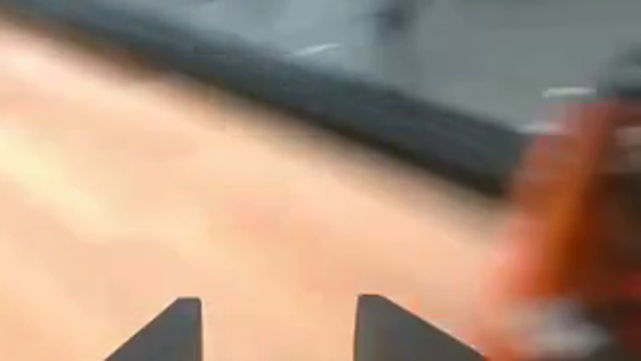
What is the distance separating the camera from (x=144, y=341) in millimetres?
81

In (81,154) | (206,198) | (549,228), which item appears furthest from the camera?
(81,154)

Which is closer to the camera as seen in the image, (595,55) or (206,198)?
(206,198)

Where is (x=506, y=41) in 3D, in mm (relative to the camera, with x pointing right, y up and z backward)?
(521, 395, -1990)

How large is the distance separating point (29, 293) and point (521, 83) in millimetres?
1712

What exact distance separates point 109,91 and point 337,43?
176.1 cm

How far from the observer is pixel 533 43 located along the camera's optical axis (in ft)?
6.445

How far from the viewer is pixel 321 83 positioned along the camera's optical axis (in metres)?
0.342

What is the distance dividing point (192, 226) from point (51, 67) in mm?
203

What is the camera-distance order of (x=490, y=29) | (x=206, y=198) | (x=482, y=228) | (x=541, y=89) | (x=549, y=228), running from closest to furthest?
(x=549, y=228) → (x=482, y=228) → (x=206, y=198) → (x=541, y=89) → (x=490, y=29)

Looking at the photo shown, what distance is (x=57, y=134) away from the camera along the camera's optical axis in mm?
362

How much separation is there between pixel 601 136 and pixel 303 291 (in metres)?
0.118

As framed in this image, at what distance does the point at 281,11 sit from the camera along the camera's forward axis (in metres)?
2.322

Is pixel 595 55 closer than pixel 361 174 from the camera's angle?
No

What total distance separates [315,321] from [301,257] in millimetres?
34

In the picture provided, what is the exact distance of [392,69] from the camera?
6.410 feet

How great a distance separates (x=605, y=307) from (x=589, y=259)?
18 mm

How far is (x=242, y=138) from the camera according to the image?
1.111ft

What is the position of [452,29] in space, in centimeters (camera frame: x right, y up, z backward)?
(38.6, 45.4, -207.8)

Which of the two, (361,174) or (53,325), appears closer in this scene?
(53,325)

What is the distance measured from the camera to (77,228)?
0.298m

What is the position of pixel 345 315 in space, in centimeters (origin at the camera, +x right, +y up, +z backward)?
(0.9, -5.1, -24.7)

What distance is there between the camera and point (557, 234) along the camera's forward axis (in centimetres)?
17.7
